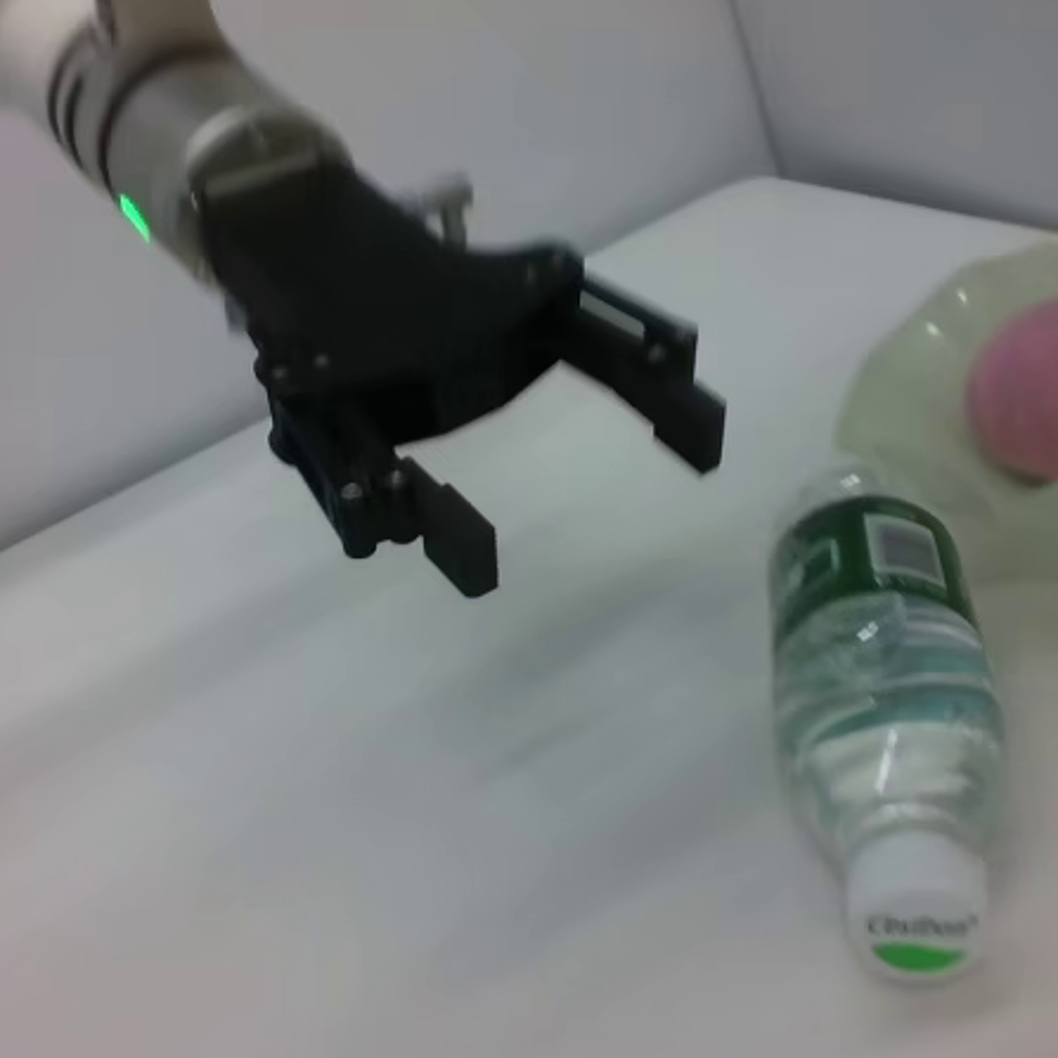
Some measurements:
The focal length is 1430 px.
Teleop here, how wide is the bottle so I can set the jaws? Answer in mm. A grasp on the bottle requires a jaw opening of about 58 millimeters.
So how far away from us is the bottle in this picture? Answer in mm. The camera depth at the bottle is 374 millimeters.
